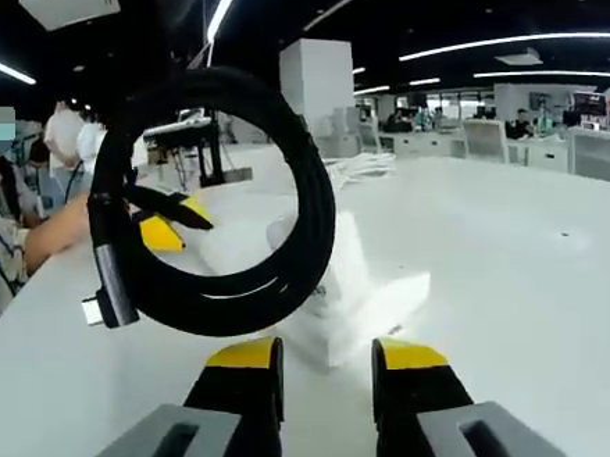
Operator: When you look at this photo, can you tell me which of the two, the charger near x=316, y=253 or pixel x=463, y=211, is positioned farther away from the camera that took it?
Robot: Pixel x=463, y=211.
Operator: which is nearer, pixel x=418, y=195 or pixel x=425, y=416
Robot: Pixel x=425, y=416.
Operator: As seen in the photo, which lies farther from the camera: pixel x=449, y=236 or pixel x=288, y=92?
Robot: Pixel x=288, y=92.
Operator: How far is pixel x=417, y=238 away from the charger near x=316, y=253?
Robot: 229 mm.
